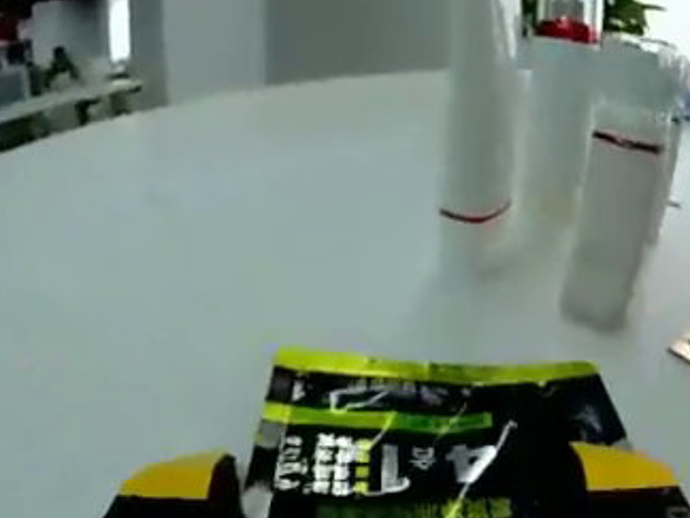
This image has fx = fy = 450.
What is the depth value of the point at 314,512?
about 3.7 in
Tell me: the point at 388,295 or the point at 203,20, which is nearer the camera?
the point at 388,295
I need the actual distance from the point at 314,512 to the point at 388,295, not the on-screen one.
about 4.7 in
Kindly provide the distance between the point at 531,282 and the point at 648,316.
about 2.4 in
Depth of the point at 527,212 from the viewer?
about 11.2 in
In this picture, how far from the camera is the point at 367,316?
about 7.4 in
